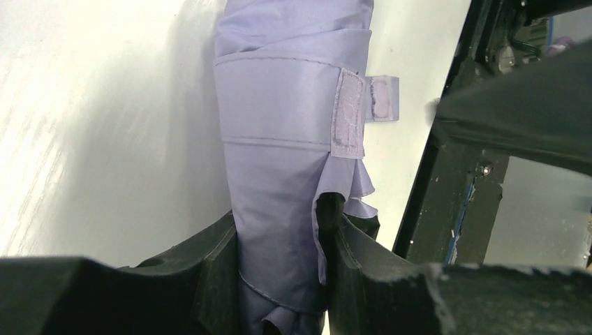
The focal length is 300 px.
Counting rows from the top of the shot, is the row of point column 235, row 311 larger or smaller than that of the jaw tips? Larger.
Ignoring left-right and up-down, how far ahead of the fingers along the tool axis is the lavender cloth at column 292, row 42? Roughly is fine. 0.01 m.
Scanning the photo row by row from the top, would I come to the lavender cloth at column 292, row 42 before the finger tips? Yes.
